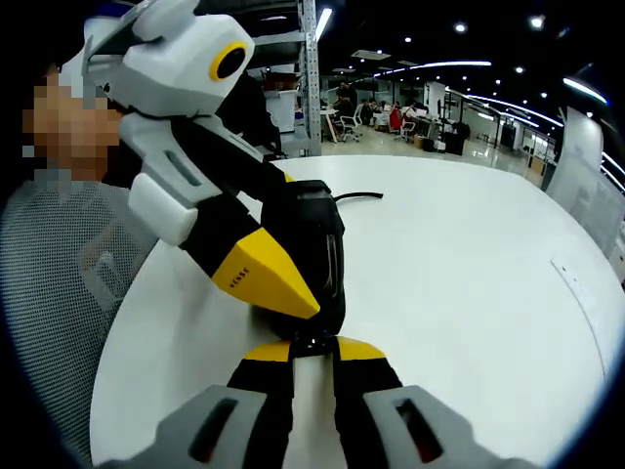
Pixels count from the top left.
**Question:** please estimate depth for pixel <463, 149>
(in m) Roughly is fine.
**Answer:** 3.60

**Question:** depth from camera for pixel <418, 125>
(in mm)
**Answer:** 3722

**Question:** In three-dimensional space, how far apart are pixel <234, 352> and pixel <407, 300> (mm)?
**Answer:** 138

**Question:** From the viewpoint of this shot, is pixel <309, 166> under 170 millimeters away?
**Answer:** No.

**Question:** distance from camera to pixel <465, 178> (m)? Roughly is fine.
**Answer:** 0.39

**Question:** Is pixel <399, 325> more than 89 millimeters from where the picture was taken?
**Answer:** Yes.

